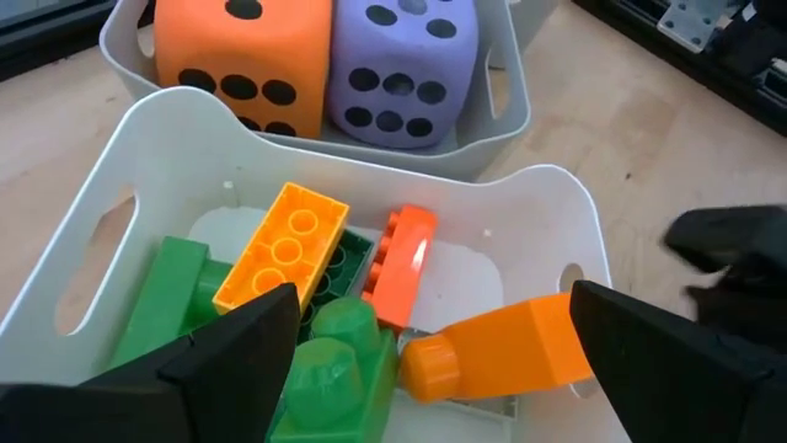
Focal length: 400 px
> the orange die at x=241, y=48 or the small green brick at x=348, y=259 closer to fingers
The small green brick.
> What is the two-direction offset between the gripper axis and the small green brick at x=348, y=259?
Left: 3.5 cm; down: 2.9 cm.
